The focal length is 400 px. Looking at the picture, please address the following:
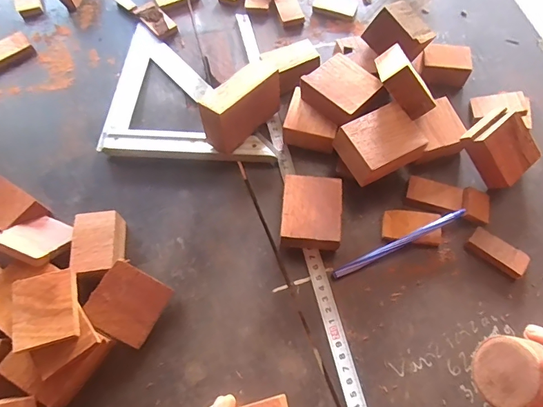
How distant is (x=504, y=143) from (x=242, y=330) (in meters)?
0.301

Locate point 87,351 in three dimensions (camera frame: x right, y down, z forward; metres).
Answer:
(-0.139, 0.112, 0.316)

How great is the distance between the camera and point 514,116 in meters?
0.373

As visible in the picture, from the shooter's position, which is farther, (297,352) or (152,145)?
(152,145)

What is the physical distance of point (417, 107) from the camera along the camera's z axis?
37.4cm

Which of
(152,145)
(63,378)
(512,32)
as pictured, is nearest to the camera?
(63,378)

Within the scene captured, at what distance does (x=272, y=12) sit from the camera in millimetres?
506

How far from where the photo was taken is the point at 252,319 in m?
0.355

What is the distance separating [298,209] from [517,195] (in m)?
0.226

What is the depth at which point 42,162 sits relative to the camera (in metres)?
0.438

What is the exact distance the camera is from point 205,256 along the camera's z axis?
1.250ft

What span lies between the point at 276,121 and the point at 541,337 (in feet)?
1.031

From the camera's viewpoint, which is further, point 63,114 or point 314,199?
point 63,114

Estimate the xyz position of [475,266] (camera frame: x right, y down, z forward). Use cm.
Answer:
(19.2, 6.0, 36.0)

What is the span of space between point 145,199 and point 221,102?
0.413 feet

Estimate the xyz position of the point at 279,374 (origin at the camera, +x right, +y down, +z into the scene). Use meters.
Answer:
(0.007, 0.143, 0.332)

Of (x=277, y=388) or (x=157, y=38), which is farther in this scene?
(x=157, y=38)

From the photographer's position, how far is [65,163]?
437 mm

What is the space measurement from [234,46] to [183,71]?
6.9 centimetres

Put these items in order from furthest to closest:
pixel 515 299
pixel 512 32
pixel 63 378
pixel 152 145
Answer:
pixel 512 32 > pixel 152 145 > pixel 515 299 > pixel 63 378

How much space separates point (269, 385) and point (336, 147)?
222 mm

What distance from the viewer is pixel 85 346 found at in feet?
1.038

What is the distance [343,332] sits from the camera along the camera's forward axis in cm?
34.3
